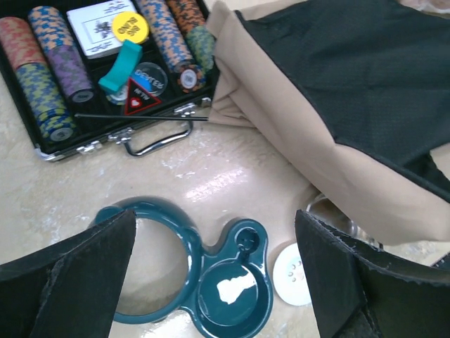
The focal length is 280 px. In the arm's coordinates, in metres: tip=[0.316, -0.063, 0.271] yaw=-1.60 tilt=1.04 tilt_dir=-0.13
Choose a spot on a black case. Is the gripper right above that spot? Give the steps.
Black case: pixel (95, 132)
Where the gripper would land: (192, 221)
Error right in the picture ≈ -0.128 m
Error up in the picture ≈ 0.113 m
Picture right, in the arm's axes = (cos(yaw), sin(yaw)) = (cos(-1.60), sin(-1.60)) = (-0.029, -1.000)
Picture up, in the arm's axes = (-sin(yaw), cos(yaw)) = (1.000, -0.029)
Move = error right · picture right + error up · picture up = -0.128 · (-0.029, -1.000) + 0.113 · (1.000, -0.029) = (0.117, 0.125) m
Target = tip + move = (0.316, -0.063) + (0.117, 0.125) = (0.433, 0.062) m
Length of the move = √(0.117² + 0.125²) = 0.171 m
Lined up (within 0.02 m)? 0.171 ≥ 0.02, so no
